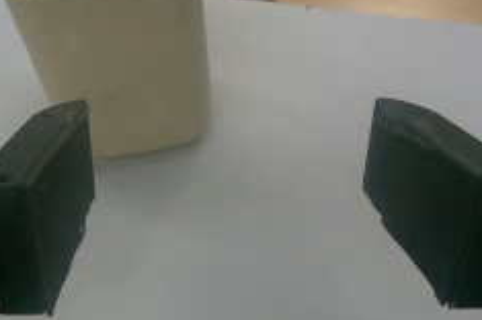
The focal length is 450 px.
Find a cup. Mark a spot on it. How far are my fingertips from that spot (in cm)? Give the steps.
Where the fingertips would meet: pixel (233, 159), depth ~ 11.2 cm
Cup: pixel (72, 17), depth ~ 18.4 cm
Ahead = object depth - fingertip depth = 18.4 - 11.2 = 7.2 cm
Right of the fingertips ~ -6.1 cm
Down from the fingertips ~ -5.4 cm
Straight-line distance = sqrt(ahead**2 + right**2 + down**2) = sqrt(7.2**2 + (-6.1)**2 + (-5.4)**2) = 10.9 cm
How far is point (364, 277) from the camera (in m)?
0.196
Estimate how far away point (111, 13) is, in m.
0.185
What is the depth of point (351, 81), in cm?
28.3
